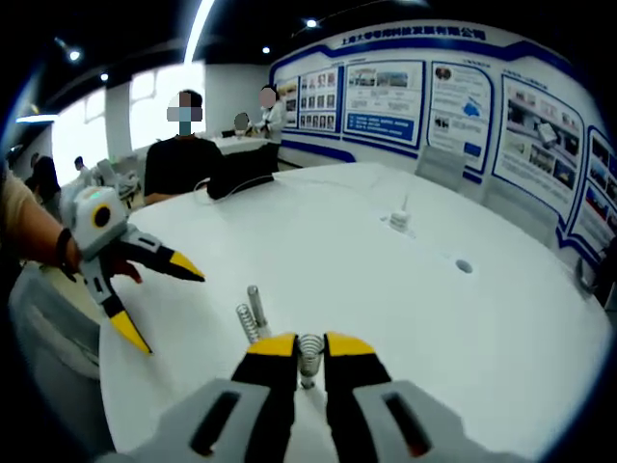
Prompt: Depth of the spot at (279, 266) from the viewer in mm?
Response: 303

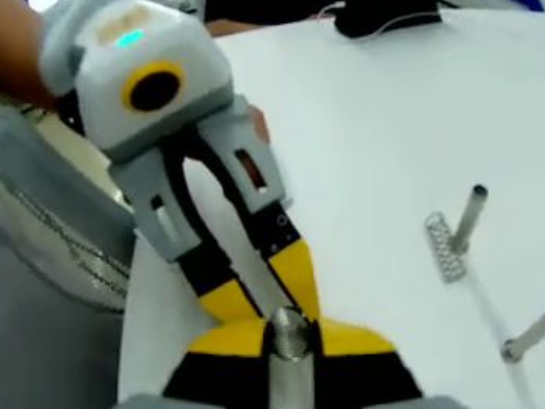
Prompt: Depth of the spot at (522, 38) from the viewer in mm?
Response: 447

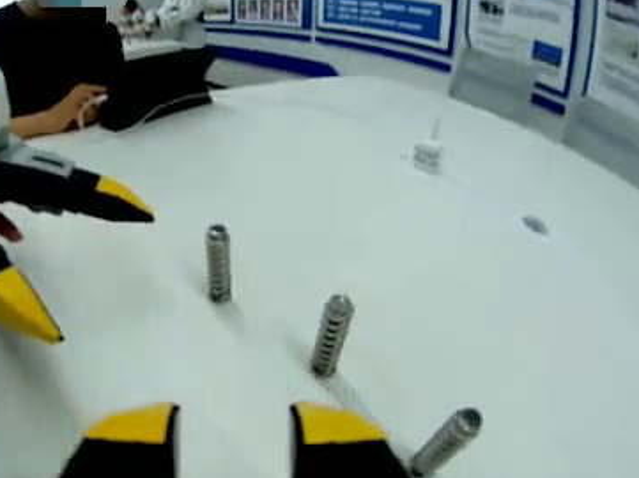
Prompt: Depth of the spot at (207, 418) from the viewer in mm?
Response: 178

